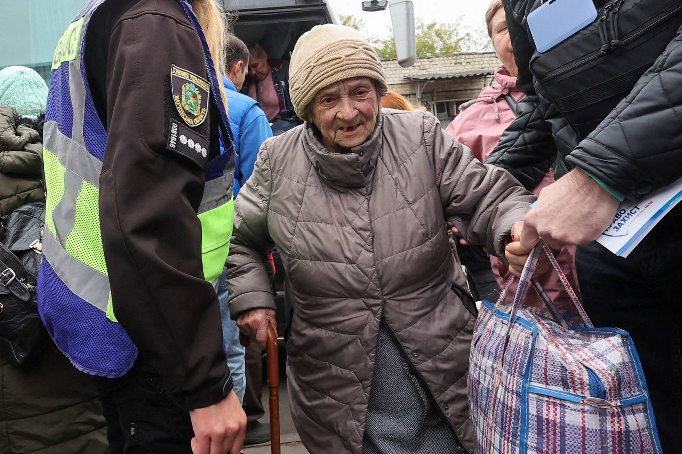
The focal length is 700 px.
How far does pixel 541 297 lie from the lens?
5.08ft

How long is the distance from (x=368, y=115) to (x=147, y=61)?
0.74 meters

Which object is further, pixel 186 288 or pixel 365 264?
pixel 365 264

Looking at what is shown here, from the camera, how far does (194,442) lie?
146 cm

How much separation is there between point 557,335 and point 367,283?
0.60m

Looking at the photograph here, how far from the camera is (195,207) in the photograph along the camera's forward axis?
152 centimetres

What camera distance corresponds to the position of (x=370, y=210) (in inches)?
75.6

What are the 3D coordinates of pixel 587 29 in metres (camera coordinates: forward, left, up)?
(1.36, -0.49, 0.39)

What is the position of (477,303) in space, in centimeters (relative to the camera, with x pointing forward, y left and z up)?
(211, -41, -23)

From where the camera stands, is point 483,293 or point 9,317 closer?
point 9,317

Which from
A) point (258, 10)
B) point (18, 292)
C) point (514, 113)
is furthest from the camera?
point (258, 10)

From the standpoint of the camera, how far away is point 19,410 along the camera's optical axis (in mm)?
2389

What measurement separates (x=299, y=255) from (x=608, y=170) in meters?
0.95

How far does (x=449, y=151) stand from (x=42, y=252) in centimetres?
123

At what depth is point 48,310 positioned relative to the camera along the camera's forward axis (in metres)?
1.70

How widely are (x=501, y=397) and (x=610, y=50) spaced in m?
0.72

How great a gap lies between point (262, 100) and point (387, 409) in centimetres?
354

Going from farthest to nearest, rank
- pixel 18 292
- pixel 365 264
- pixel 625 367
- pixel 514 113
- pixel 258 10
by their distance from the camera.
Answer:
pixel 258 10 → pixel 514 113 → pixel 18 292 → pixel 365 264 → pixel 625 367

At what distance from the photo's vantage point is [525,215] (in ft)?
4.92

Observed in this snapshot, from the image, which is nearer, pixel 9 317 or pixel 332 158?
pixel 332 158

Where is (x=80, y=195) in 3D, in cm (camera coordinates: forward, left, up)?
(156, 58, 7)

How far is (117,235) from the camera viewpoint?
52.1 inches

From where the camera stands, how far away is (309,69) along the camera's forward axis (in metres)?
1.95
